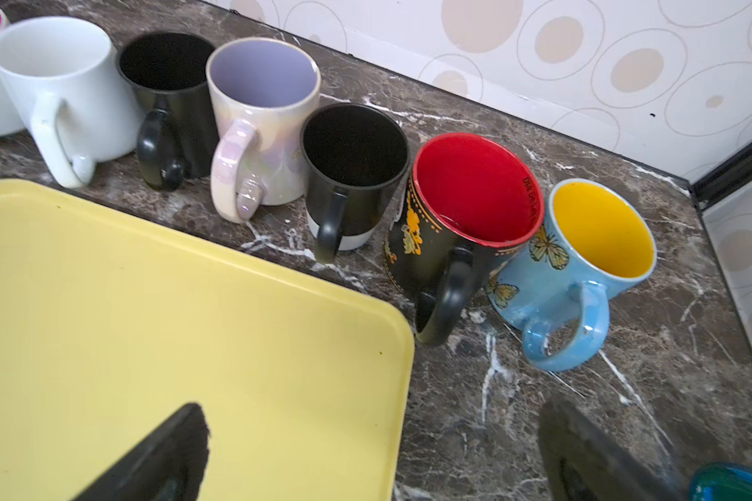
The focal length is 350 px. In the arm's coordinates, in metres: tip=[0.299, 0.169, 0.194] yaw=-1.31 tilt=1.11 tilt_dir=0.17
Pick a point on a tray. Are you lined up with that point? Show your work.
Tray: at (67, 317)
Where the gripper would land, going straight down: (322, 464)
Gap right in the image ≈ -0.194 m
Gap up in the image ≈ 0.084 m
Image right, in the arm's axes = (cos(yaw), sin(yaw)) = (cos(-1.31), sin(-1.31)) = (0.258, -0.966)
Image up, in the arm's axes = (-sin(yaw), cos(yaw)) = (0.966, 0.258)
Move = gap right × image right + gap up × image up = -0.194 × (0.258, -0.966) + 0.084 × (0.966, 0.258) = (0.031, 0.209) m
Goal = tip + move = (0.299, 0.169) + (0.031, 0.209) = (0.330, 0.378) m
Length of the move = √(0.031² + 0.209²) = 0.211 m
Lined up (within 0.02 m)? 0.211 ≥ 0.02, so no
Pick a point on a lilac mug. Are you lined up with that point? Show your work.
Lilac mug: at (263, 75)
Where the gripper would land, going straight down: (322, 464)
Gap right in the image ≈ -0.082 m
Gap up in the image ≈ 0.268 m
Image right, in the arm's axes = (cos(yaw), sin(yaw)) = (cos(-1.31), sin(-1.31)) = (0.258, -0.966)
Image up, in the arm's axes = (-sin(yaw), cos(yaw)) = (0.966, 0.258)
Move = gap right × image right + gap up × image up = -0.082 × (0.258, -0.966) + 0.268 × (0.966, 0.258) = (0.238, 0.148) m
Goal = tip + move = (0.299, 0.169) + (0.238, 0.148) = (0.537, 0.317) m
Length of the move = √(0.238² + 0.148²) = 0.280 m
Lined up (within 0.02 m)? 0.280 ≥ 0.02, so no
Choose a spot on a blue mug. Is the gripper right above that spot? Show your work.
Blue mug: at (612, 242)
Where the gripper would land, going straight down: (322, 464)
Gap right in the image ≈ 0.219 m
Gap up in the image ≈ 0.138 m
Image right, in the arm's axes = (cos(yaw), sin(yaw)) = (cos(-1.31), sin(-1.31)) = (0.258, -0.966)
Image up, in the arm's axes = (-sin(yaw), cos(yaw)) = (0.966, 0.258)
Move = gap right × image right + gap up × image up = 0.219 × (0.258, -0.966) + 0.138 × (0.966, 0.258) = (0.190, -0.176) m
Goal = tip + move = (0.299, 0.169) + (0.190, -0.176) = (0.489, -0.007) m
Length of the move = √(0.190² + (-0.176)²) = 0.259 m
Lined up (within 0.02 m)? 0.259 ≥ 0.02, so no
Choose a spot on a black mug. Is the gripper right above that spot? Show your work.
Black mug: at (163, 60)
Where the gripper would land, going straight down: (322, 464)
Gap right in the image ≈ -0.174 m
Gap up in the image ≈ 0.286 m
Image right, in the arm's axes = (cos(yaw), sin(yaw)) = (cos(-1.31), sin(-1.31)) = (0.258, -0.966)
Image up, in the arm's axes = (-sin(yaw), cos(yaw)) = (0.966, 0.258)
Move = gap right × image right + gap up × image up = -0.174 × (0.258, -0.966) + 0.286 × (0.966, 0.258) = (0.231, 0.242) m
Goal = tip + move = (0.299, 0.169) + (0.231, 0.242) = (0.530, 0.411) m
Length of the move = √(0.231² + 0.242²) = 0.335 m
Lined up (within 0.02 m)? 0.335 ≥ 0.02, so no
